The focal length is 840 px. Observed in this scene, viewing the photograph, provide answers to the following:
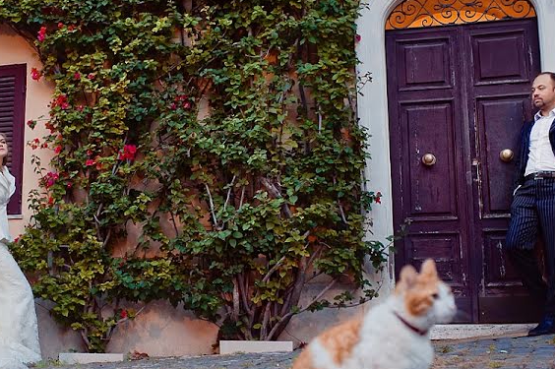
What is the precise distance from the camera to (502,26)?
8.00 meters

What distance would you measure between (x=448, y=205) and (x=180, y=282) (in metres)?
2.58

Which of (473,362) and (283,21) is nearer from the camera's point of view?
(473,362)

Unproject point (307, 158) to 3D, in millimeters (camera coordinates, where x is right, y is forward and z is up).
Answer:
(273, 7710, 235)

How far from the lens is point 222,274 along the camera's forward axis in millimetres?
7697

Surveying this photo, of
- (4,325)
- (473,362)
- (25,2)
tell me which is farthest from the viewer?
(25,2)

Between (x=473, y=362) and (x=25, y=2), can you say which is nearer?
(x=473, y=362)

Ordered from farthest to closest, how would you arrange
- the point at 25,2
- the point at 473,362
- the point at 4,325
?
the point at 25,2
the point at 4,325
the point at 473,362

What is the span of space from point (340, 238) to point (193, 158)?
5.12 feet

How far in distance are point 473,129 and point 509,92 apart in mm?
472

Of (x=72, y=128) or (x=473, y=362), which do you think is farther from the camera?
(x=72, y=128)

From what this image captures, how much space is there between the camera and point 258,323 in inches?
305

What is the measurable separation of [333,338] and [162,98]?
5.41m

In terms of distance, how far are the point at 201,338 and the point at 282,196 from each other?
161cm

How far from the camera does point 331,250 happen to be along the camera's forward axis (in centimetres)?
756

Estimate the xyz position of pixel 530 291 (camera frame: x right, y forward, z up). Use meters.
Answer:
(2.17, 7.34, -0.92)

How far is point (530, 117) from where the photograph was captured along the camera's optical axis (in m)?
7.78

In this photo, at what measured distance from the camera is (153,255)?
808 cm

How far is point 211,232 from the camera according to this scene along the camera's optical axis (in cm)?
760

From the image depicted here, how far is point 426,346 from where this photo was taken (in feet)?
9.35

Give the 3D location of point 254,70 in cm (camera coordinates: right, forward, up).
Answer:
(-22, 778, 106)

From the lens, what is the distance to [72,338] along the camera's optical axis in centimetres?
814

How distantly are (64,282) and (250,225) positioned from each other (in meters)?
1.94
